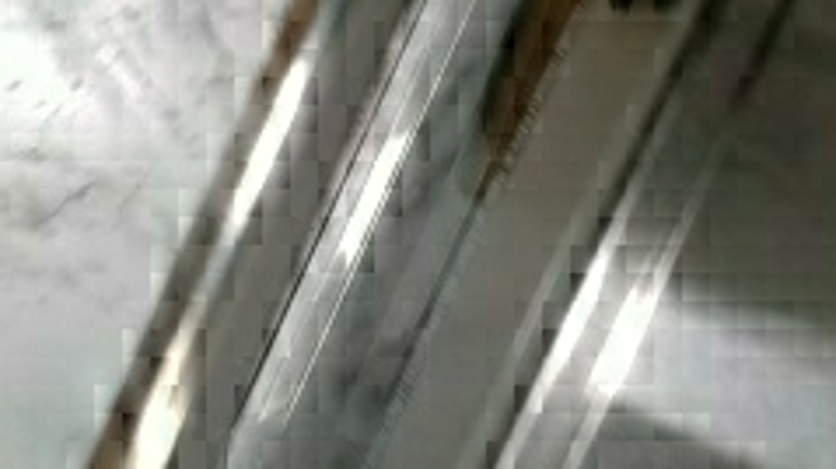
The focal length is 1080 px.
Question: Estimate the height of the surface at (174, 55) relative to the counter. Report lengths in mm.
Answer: 0 mm

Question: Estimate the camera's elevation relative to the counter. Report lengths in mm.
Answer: 386 mm

